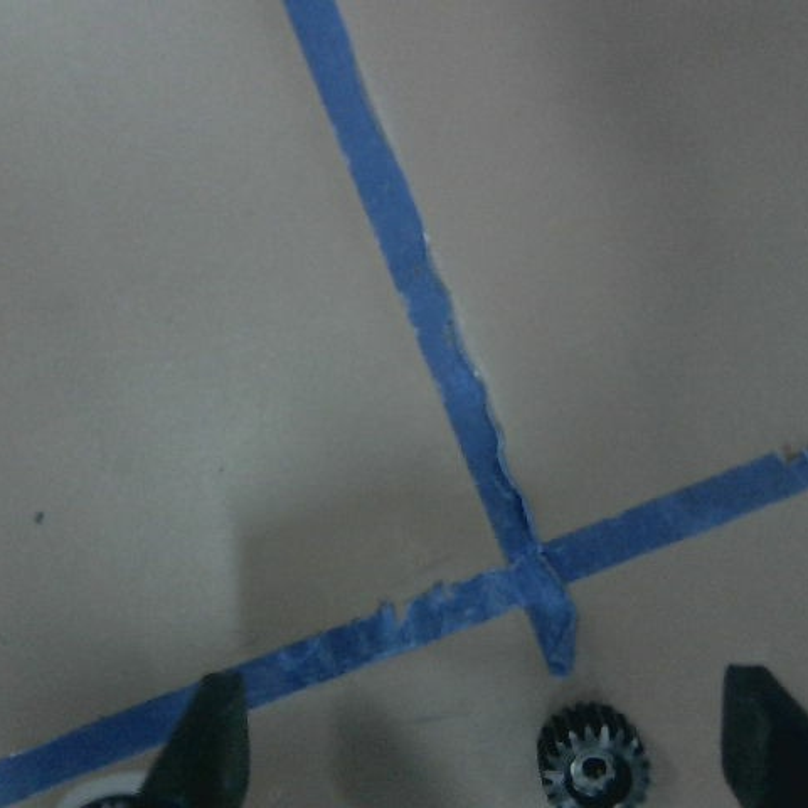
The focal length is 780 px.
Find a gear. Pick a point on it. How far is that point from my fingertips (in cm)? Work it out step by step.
Where the fingertips would meet: at (479, 687), depth ≈ 16.0 cm
Gear: at (591, 756), depth ≈ 16.1 cm
Forward = object depth - fingertip depth = 16.1 - 16.0 = 0.1 cm
Right of the fingertips ≈ 2.3 cm
Down from the fingertips ≈ 1.4 cm
Total distance = sqrt(forward^2 + right^2 + down^2) = sqrt(0.1^2 + 2.3^2 + 1.4^2) = 2.7 cm
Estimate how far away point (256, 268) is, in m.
0.163
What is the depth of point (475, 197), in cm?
16.0
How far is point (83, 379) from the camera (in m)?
0.166
